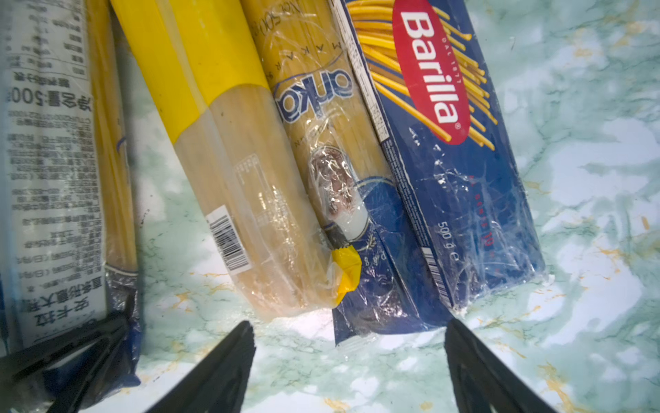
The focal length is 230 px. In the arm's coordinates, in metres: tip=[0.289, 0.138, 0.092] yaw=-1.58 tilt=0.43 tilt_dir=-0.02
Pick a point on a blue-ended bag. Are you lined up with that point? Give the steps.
Blue-ended bag: at (375, 279)
Spot straight below the gripper: (345, 292)
Gap right in the image ≈ 0.017 m
Gap up in the image ≈ 0.005 m
Image right, in the arm's axes = (cos(yaw), sin(yaw)) = (cos(-1.58), sin(-1.58)) = (-0.009, -1.000)
Image up, in the arm's axes = (-sin(yaw), cos(yaw)) = (1.000, -0.009)
Move = gap right · image right + gap up · image up = 0.017 · (-0.009, -1.000) + 0.005 · (1.000, -0.009) = (0.005, -0.017) m
Goal = tip + move = (0.289, 0.138) + (0.005, -0.017) = (0.294, 0.121) m
Length of the move = √(0.005² + (-0.017)²) = 0.018 m
Lined up (within 0.02 m)? 0.018 < 0.02, so yes
